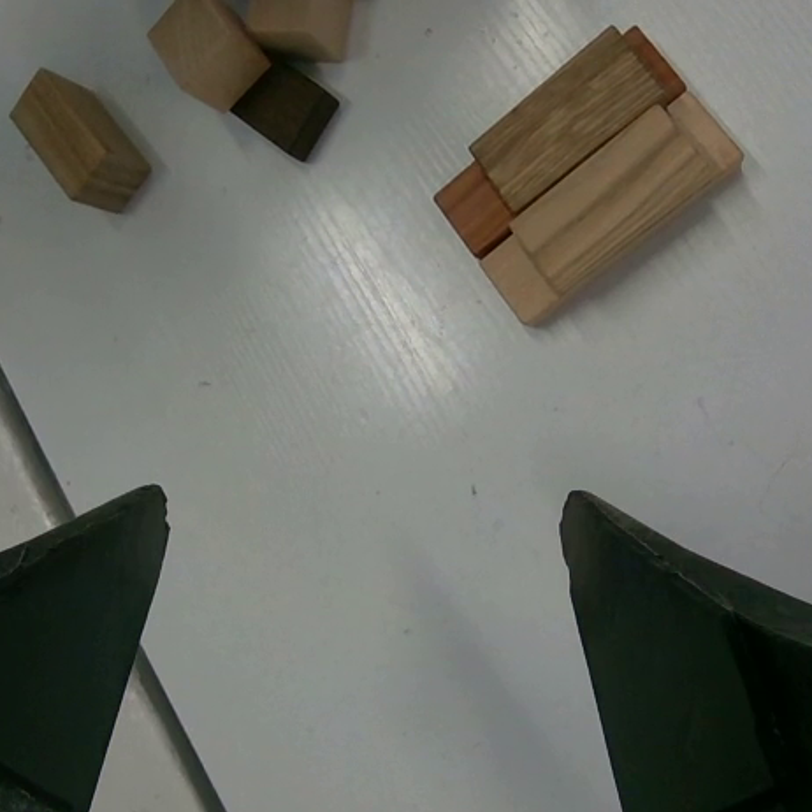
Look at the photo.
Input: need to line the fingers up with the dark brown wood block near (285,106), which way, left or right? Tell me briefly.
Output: In this image, the dark brown wood block near (285,106) sits on the gripper's left.
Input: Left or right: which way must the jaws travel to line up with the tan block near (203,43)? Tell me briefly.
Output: To bring the tool in line with the tan block near (203,43), nudge it left.
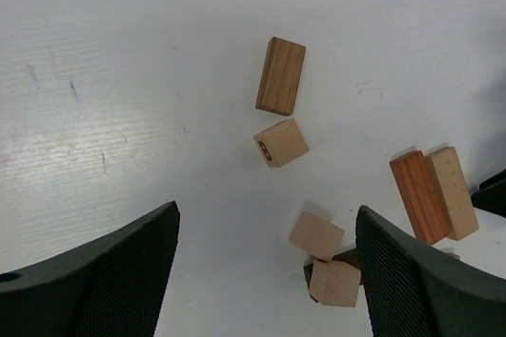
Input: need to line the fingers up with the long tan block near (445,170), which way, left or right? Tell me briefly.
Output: In this image, the long tan block near (445,170) sits on the gripper's right.
